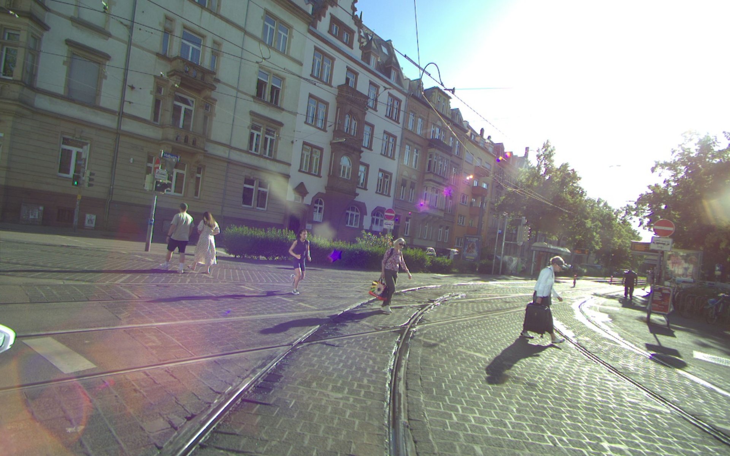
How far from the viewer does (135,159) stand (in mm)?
21623

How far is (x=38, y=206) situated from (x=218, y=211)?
9.41 meters

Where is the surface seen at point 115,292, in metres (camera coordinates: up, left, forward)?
(-1.04, 5.00, 7.45)

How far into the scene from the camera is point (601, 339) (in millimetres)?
9283

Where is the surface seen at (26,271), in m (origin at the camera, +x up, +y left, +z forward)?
(-0.69, 7.50, 8.26)

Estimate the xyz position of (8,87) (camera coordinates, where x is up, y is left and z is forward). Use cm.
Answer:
(664, 1644, 1722)

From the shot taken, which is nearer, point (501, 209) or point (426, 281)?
point (426, 281)

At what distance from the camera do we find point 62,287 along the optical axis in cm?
726

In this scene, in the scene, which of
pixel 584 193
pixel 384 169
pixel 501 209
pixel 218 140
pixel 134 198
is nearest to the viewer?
pixel 134 198

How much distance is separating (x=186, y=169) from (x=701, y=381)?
2542cm

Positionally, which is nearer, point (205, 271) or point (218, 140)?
point (205, 271)

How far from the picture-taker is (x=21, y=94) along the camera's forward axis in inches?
686

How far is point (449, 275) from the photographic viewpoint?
77.5 feet

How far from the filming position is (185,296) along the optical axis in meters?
7.96

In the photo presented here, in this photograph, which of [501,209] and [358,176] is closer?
[358,176]

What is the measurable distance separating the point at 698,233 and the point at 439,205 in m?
24.1

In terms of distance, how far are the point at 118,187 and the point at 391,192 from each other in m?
25.3

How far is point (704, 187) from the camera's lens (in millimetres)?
23793

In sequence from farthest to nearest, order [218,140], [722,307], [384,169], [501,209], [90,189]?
1. [501,209]
2. [384,169]
3. [218,140]
4. [90,189]
5. [722,307]

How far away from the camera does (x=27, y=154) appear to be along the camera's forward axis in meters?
18.3

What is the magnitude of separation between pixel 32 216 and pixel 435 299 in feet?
64.5

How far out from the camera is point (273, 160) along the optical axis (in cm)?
2872

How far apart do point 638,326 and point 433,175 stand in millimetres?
33034
